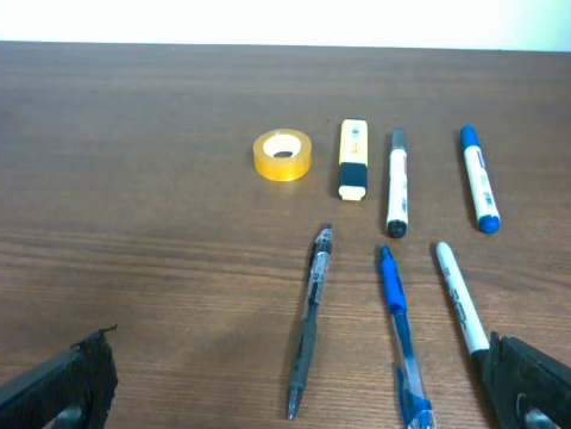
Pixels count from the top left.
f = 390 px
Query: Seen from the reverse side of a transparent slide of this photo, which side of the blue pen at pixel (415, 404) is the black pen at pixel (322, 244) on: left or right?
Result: Right.
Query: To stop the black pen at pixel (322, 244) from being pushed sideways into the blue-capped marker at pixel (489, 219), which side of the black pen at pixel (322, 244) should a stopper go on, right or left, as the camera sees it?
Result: Right.
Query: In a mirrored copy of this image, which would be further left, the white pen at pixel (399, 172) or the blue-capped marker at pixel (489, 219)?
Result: The blue-capped marker.
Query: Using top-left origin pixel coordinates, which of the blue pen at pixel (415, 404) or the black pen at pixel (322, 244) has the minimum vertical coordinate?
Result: The black pen.
